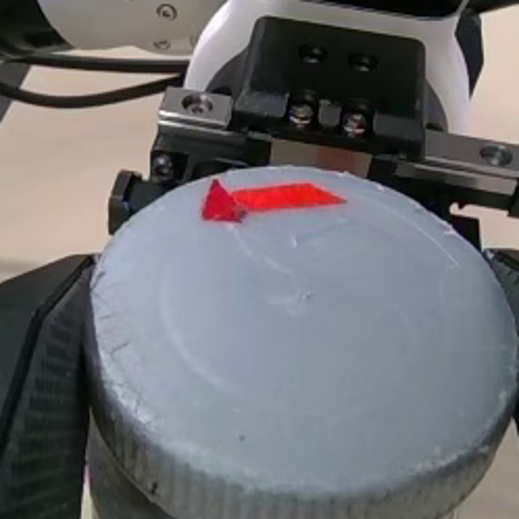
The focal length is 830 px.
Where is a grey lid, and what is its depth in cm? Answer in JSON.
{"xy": [305, 376], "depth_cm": 8.2}
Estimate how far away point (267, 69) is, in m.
0.162
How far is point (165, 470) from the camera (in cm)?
7.6
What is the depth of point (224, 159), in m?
0.159
